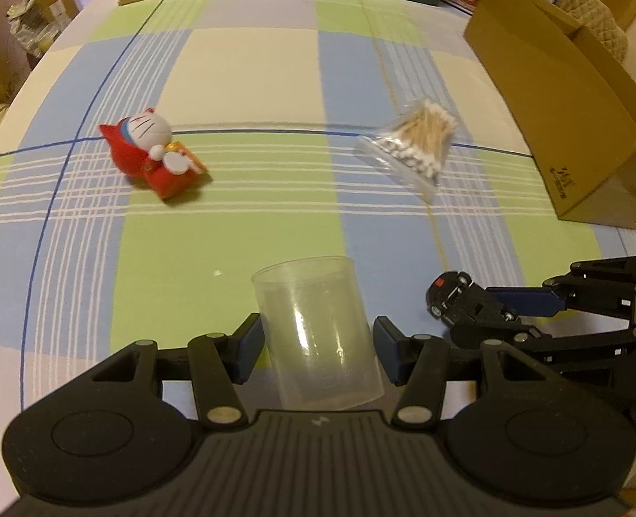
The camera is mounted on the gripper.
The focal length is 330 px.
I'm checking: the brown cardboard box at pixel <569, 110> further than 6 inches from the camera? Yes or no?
Yes.

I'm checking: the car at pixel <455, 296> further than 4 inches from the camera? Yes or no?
Yes.

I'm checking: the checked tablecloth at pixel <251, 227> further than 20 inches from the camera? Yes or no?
No.

